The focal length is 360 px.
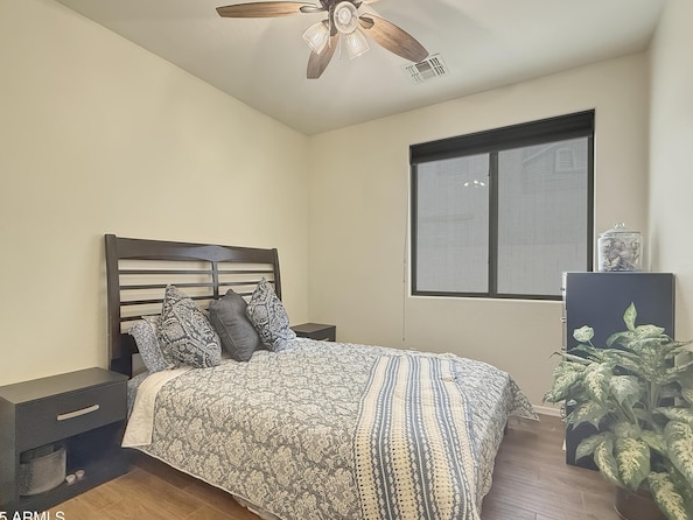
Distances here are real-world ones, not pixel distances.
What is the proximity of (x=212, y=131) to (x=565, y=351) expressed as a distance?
10.7ft

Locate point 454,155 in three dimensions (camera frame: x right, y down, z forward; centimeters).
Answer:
(107, -103, 355)

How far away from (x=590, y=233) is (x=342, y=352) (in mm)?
2264

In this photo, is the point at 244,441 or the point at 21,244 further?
the point at 21,244

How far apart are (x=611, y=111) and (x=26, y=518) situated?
14.8 feet

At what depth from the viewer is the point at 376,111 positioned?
3.68 metres

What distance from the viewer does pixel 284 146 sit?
4028 millimetres

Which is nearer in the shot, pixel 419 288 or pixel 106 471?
pixel 106 471

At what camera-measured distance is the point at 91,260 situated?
7.87 feet

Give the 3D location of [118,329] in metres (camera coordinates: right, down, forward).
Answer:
(-1.54, 0.47, 2.40)

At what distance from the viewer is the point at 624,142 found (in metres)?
2.76

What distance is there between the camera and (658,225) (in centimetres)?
238

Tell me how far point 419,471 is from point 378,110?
329 cm

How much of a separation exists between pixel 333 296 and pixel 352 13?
2864 millimetres

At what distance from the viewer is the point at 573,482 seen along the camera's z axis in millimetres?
2065

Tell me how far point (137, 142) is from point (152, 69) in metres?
0.60

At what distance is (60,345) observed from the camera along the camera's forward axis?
2233 mm

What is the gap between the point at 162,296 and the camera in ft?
9.17

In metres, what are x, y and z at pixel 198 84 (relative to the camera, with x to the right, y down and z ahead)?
(-1.27, -1.51, 3.08)

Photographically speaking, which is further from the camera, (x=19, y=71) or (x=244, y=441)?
(x=19, y=71)

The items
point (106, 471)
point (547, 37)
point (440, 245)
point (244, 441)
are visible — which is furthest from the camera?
point (440, 245)

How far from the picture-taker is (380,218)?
3865 mm

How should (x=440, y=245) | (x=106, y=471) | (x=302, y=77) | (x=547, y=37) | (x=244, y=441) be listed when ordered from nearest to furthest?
(x=244, y=441), (x=106, y=471), (x=547, y=37), (x=302, y=77), (x=440, y=245)
